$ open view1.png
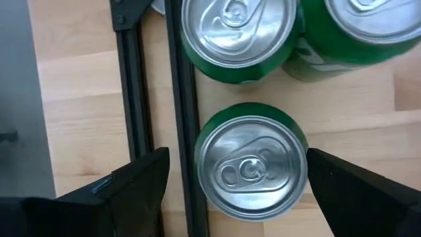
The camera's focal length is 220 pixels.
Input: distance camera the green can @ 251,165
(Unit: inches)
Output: Close to 4.5 inches.
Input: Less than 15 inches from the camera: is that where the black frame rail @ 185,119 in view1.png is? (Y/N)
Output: Y.
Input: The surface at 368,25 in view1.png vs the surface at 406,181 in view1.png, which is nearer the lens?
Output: The surface at 368,25 in view1.png is closest.
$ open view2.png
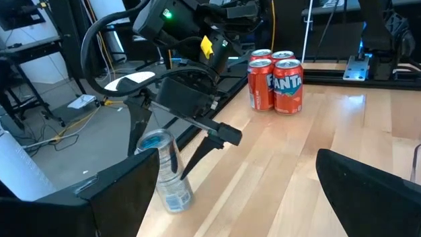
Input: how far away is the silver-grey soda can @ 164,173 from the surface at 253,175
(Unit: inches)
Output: Just about 6.7 inches.
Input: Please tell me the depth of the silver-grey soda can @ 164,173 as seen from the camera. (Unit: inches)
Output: 12.1 inches or so.
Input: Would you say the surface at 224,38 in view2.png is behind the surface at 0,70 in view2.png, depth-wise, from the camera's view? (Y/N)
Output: N.
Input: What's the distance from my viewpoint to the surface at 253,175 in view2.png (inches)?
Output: Estimated at 15.5 inches.
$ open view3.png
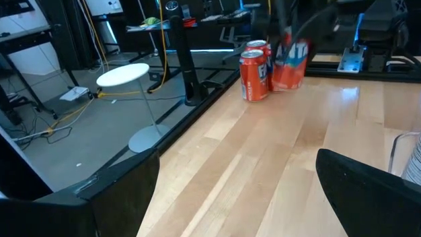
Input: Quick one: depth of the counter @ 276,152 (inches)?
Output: Estimated at 16.1 inches.
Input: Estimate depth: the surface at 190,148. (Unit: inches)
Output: The camera is 18.3 inches from the surface at 190,148.
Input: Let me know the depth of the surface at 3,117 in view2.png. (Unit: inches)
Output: 120.1 inches or so.
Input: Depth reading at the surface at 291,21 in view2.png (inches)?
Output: Somewhere near 110.1 inches.
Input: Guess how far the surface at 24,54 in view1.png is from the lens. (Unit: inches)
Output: 48.6 inches from the camera.
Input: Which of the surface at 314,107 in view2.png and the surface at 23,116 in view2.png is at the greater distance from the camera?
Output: It's the surface at 23,116 in view2.png.
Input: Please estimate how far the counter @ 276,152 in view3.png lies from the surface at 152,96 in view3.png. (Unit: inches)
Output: They're about 114.0 inches apart.
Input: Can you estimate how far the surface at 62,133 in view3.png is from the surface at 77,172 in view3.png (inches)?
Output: Around 38.6 inches, point to point.
